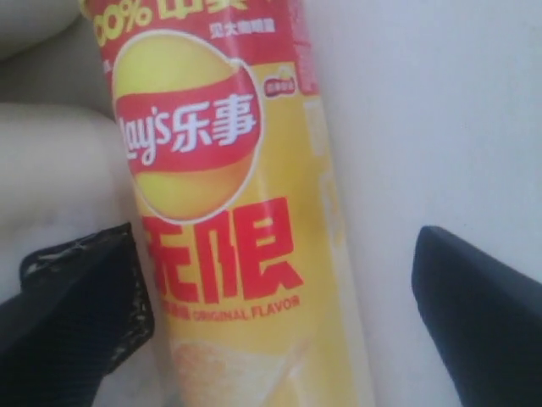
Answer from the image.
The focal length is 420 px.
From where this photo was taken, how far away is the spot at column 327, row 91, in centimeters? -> 16.1 cm
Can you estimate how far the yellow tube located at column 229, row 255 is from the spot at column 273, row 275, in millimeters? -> 13 mm
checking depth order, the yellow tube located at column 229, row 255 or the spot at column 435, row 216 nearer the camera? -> the yellow tube located at column 229, row 255
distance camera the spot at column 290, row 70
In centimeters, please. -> 11.2 cm
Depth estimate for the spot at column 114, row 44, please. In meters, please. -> 0.111 m
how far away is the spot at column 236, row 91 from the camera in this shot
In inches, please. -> 4.2 in
